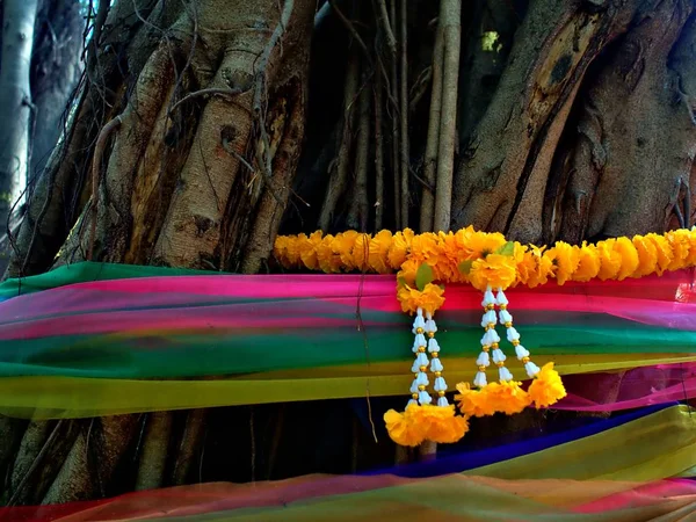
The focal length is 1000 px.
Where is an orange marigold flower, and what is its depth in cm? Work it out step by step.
Position in the image: (493, 272)
Edges: (469, 276), (515, 268)
Span in pixels = sqrt((515 - 469)**2 + (276 - 268)**2) = 47 px
Real span ~ 5.5 cm
Distance from the camera = focal length * real span / span in pixels = 1000 * 5.5 / 47 = 117.0 cm
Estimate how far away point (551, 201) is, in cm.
146.5
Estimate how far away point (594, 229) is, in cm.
147.5
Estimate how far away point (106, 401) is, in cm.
117.2
